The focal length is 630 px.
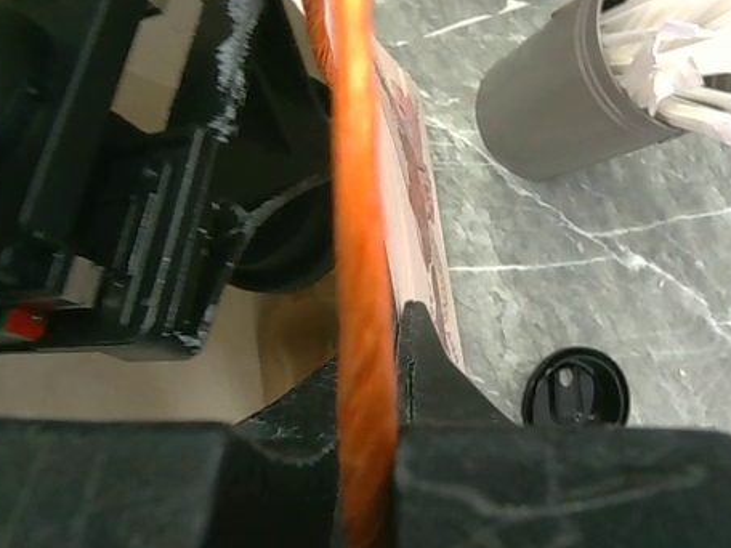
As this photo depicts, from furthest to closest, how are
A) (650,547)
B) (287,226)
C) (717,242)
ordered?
1. (717,242)
2. (287,226)
3. (650,547)

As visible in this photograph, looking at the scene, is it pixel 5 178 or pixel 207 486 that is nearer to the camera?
pixel 207 486

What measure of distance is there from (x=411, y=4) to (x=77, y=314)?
1.323 ft

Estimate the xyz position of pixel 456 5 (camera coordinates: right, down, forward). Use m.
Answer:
(0.070, -0.209, 0.476)

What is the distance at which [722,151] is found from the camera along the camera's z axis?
53.6 cm

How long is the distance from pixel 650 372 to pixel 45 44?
0.490 meters

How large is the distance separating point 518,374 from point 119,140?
38.0 cm

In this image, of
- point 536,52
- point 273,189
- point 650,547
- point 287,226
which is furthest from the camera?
point 536,52

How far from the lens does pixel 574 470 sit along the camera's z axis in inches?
1.28

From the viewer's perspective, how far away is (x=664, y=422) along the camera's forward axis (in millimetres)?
506

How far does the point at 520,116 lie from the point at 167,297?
343 millimetres

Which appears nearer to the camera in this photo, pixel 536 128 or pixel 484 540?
pixel 484 540

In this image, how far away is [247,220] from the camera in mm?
163

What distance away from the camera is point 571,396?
1.562ft

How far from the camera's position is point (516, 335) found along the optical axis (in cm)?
47.5

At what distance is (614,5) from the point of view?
0.362 meters

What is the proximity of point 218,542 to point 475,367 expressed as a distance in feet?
1.454

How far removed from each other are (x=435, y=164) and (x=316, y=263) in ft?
0.815

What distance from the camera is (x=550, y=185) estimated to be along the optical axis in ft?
1.606

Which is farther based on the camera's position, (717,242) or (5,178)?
(717,242)

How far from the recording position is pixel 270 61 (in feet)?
0.597

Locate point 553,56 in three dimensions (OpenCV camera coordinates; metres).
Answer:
(0.115, -0.132, 0.369)

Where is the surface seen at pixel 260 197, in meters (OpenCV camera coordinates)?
(-0.030, -0.022, 0.186)
